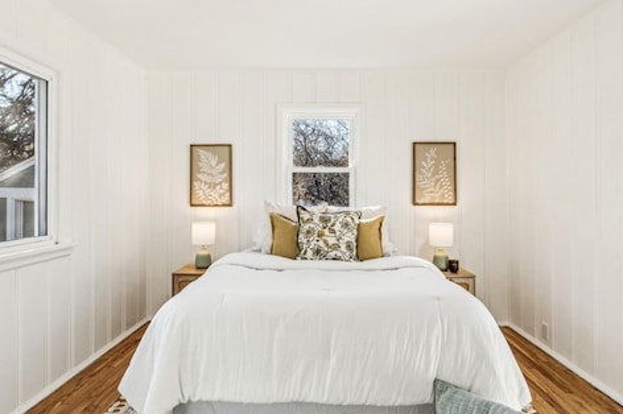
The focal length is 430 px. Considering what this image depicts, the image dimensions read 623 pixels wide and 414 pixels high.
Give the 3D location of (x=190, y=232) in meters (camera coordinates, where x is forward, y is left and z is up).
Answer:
(4.03, 1.15, -0.24)

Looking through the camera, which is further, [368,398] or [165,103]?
[165,103]

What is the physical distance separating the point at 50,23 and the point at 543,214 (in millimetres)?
3708

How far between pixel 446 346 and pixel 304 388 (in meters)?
0.64

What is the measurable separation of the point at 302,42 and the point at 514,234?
2.48m

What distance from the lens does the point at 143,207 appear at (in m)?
3.95

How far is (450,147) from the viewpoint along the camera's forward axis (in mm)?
3996

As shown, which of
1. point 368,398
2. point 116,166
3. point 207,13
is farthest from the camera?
point 116,166

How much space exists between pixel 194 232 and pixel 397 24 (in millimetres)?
2328

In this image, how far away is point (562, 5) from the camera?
2.66m

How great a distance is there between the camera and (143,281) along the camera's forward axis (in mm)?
3952

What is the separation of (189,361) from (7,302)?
1147mm

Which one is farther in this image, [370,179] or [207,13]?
[370,179]

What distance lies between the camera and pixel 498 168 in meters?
4.02

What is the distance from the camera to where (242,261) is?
276 cm

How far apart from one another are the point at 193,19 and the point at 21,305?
80.1 inches

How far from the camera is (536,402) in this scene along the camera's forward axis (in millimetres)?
2474

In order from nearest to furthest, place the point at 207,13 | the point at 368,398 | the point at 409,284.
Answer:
the point at 368,398 < the point at 409,284 < the point at 207,13

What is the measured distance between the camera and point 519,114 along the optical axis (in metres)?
3.73

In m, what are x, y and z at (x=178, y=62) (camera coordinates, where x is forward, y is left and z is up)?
(3.76, 1.18, 1.29)

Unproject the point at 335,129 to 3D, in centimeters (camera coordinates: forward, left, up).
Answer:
(410, -23, 74)

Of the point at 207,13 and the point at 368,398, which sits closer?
the point at 368,398

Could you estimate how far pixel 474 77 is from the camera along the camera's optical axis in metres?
4.01
